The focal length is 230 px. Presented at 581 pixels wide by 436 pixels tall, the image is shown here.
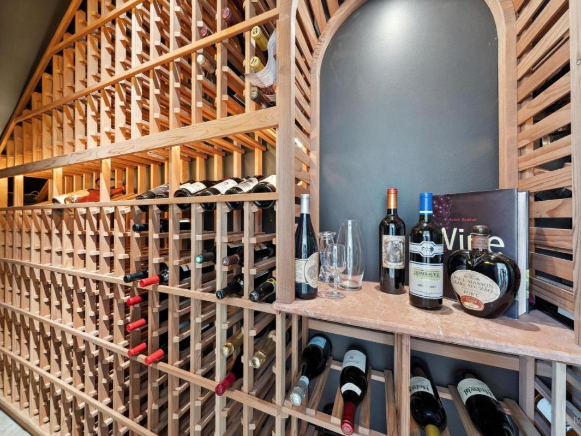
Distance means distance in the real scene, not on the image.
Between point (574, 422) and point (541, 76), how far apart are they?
2.75 ft

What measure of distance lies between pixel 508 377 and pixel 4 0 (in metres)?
2.70

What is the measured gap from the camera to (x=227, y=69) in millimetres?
796

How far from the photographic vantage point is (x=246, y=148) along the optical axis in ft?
3.59

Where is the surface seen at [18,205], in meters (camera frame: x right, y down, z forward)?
(-1.73, -0.08, 1.38)

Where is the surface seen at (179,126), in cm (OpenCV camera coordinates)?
(-44, -35, 87)

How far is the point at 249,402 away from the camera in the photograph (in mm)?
717

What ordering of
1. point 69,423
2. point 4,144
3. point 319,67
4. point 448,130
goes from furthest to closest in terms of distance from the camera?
point 4,144, point 69,423, point 319,67, point 448,130

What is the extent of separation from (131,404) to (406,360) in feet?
3.64

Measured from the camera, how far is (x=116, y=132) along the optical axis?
1.00 meters

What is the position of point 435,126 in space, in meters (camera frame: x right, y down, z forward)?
(0.51, -0.32, 0.83)

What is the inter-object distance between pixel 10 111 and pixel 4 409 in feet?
6.46

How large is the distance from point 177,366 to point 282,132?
913mm

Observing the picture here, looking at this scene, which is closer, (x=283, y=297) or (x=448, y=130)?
(x=283, y=297)

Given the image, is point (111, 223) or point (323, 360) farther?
point (111, 223)

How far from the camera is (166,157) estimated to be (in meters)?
1.11

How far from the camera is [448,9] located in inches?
32.0

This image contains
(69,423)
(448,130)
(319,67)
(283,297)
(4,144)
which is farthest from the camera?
(4,144)

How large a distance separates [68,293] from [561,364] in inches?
73.3

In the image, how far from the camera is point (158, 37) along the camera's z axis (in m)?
0.91

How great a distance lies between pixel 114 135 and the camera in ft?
3.43

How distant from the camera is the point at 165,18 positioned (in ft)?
3.28

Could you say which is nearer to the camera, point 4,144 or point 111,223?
point 111,223
